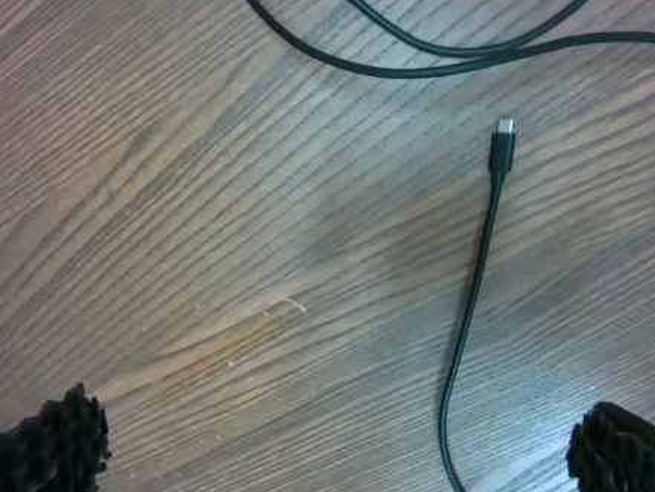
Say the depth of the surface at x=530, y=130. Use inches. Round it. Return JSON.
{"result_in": 10}
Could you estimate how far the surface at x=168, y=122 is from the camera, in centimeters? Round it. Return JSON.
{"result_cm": 29}
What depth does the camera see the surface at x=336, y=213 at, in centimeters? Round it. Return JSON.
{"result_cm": 28}
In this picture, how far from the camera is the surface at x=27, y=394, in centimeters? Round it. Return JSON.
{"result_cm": 34}
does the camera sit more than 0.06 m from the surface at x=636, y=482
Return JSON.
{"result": true}
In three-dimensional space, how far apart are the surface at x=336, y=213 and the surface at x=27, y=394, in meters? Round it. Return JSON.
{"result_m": 0.25}
